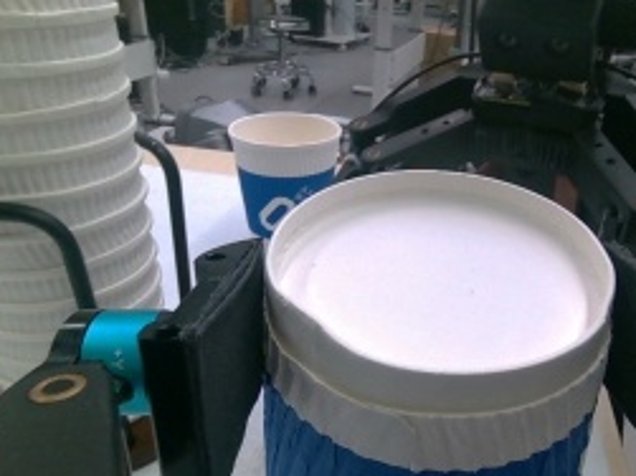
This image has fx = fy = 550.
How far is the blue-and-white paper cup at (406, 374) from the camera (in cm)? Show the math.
Real size ≈ 5.2 cm
Endpoints: (269, 374), (601, 374)
Size in pixels = 601 − 269 = 332 px
Depth = focal length × real size ÷ size in pixels = 550 × 5.2 ÷ 332 = 8.6 cm
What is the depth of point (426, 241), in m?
0.10
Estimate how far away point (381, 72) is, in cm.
266.3
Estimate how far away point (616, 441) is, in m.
0.28
